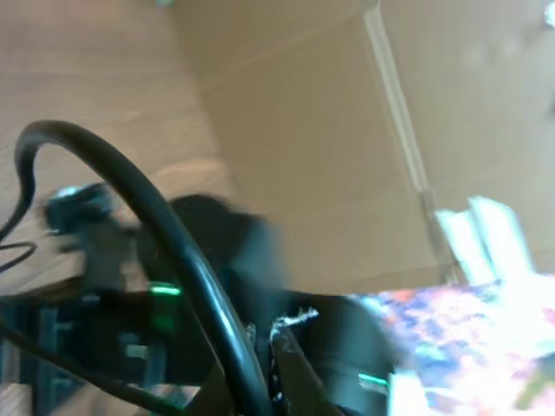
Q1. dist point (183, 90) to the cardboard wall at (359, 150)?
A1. approx 0.434 m

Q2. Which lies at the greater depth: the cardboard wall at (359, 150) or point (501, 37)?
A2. The cardboard wall at (359, 150), it's more distant.

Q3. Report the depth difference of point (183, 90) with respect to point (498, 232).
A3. Point (183, 90) is farther by 0.126 m.

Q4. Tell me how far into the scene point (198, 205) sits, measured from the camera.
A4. Around 0.201 m.

